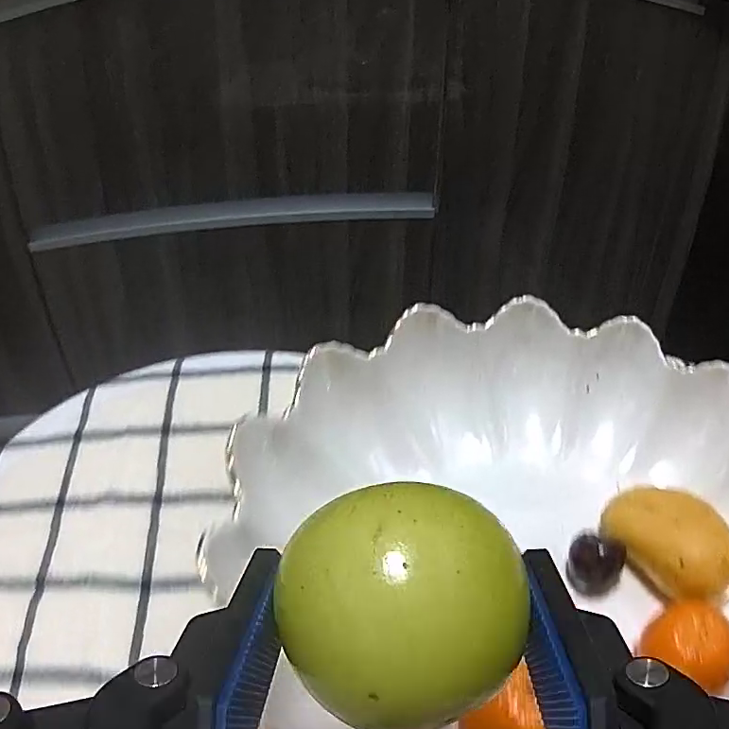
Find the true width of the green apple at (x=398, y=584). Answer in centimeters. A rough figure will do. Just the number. 4
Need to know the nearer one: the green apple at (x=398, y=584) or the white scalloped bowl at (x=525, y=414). green apple
